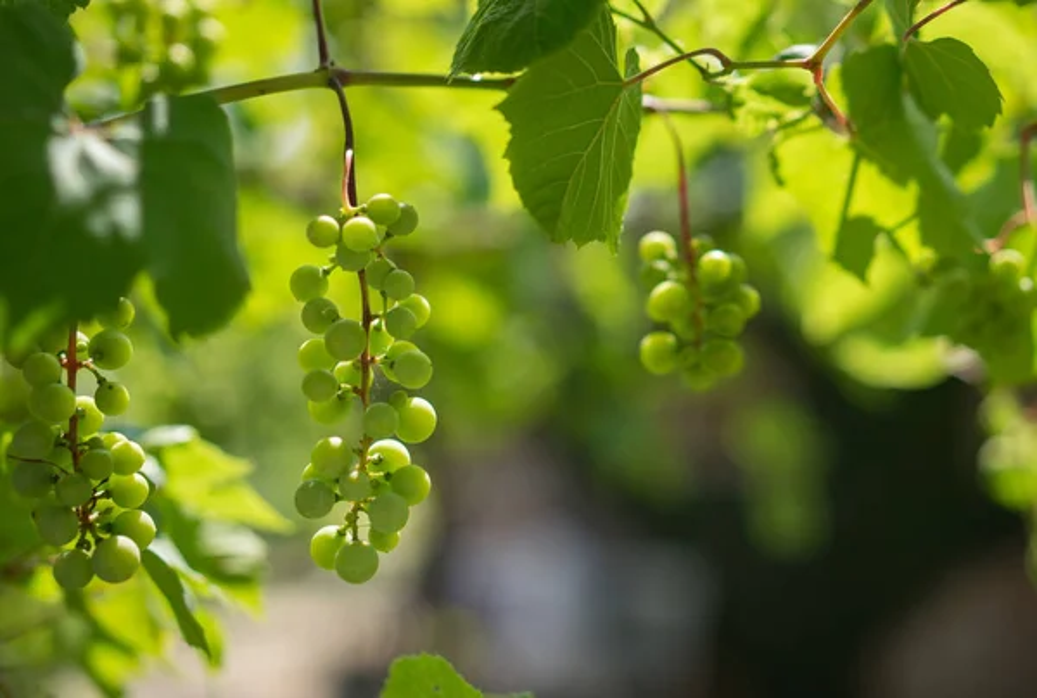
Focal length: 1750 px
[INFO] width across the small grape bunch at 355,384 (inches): 1.5
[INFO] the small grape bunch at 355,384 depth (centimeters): 59.3
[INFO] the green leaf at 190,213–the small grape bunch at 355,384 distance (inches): 4.3
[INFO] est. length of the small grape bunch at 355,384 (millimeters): 125
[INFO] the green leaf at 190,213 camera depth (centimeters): 50.4
